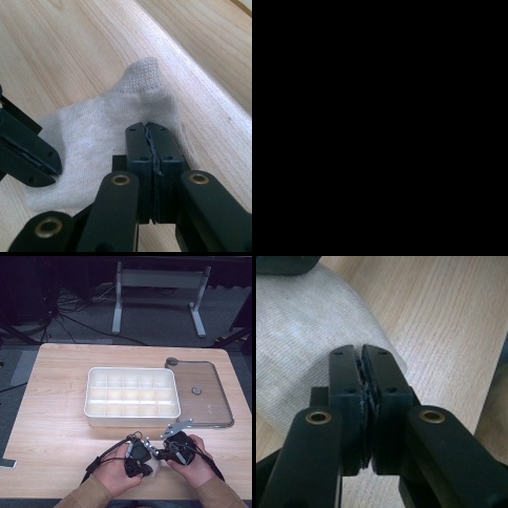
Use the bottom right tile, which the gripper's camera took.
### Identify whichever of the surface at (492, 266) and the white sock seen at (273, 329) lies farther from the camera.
the surface at (492, 266)

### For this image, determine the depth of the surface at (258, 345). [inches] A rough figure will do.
3 inches

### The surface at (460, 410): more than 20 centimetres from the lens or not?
no

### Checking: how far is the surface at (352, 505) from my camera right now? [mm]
121 millimetres

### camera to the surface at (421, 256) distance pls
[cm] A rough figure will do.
15 centimetres

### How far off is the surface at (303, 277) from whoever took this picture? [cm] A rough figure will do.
9 centimetres

